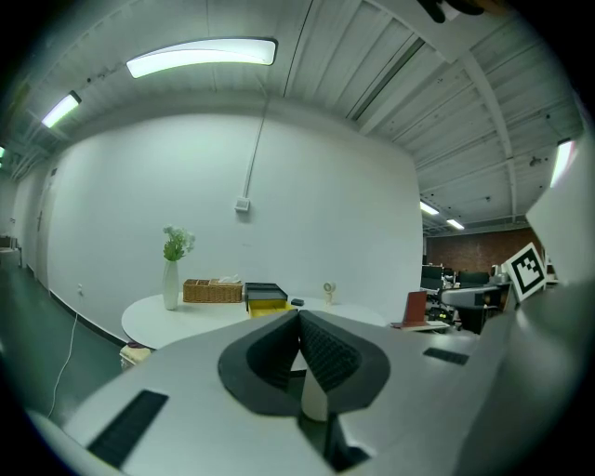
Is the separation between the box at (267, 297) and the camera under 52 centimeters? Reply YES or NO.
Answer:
NO
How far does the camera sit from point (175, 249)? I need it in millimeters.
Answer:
470 millimeters
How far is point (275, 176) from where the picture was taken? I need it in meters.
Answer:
1.017 meters
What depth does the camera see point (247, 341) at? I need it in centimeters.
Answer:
6.3 centimeters
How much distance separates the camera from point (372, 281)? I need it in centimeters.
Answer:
113.0 centimeters
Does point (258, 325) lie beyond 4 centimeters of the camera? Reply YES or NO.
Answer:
YES
